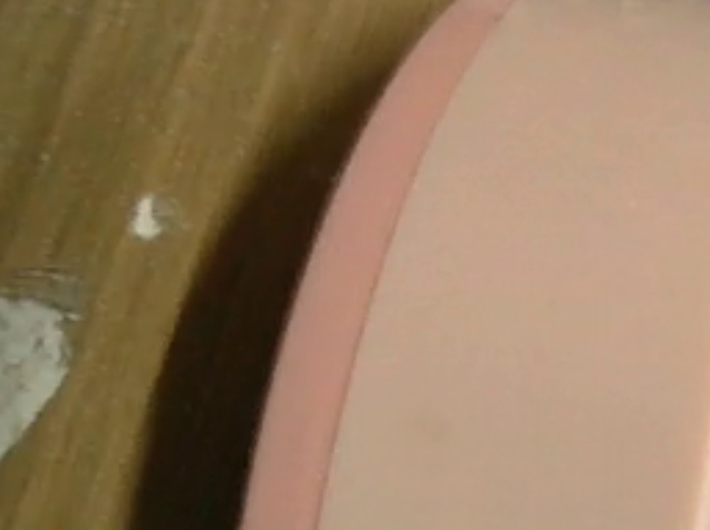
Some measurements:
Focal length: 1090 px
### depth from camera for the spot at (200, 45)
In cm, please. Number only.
8.4

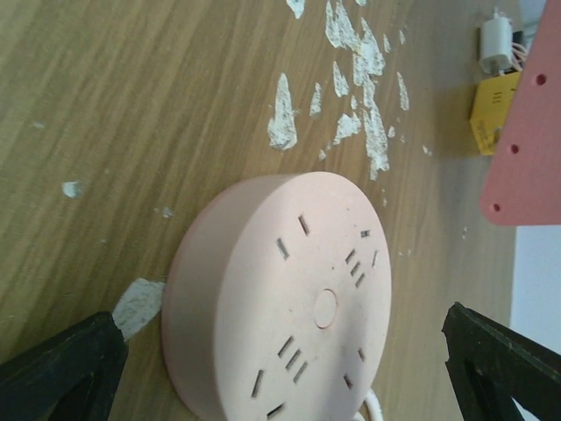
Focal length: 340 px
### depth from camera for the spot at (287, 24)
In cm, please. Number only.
15.4

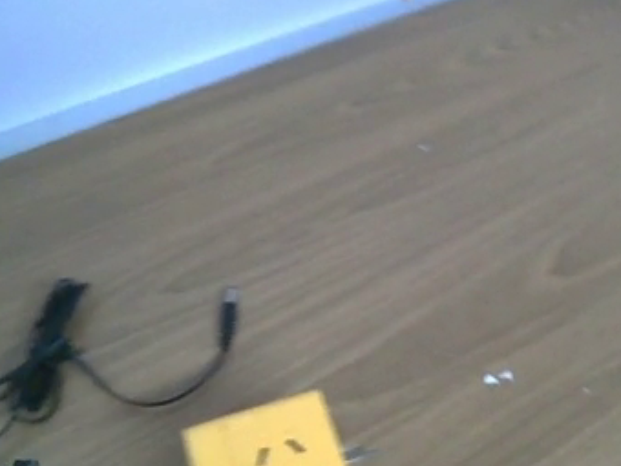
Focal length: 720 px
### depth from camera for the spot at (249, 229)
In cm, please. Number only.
41.9

